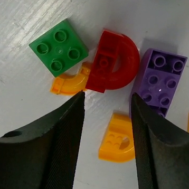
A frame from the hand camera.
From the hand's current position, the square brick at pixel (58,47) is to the left.
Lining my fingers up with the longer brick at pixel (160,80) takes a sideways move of 0.043 m right.
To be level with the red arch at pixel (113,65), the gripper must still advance 0.026 m.
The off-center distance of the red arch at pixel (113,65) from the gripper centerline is 0.004 m right.
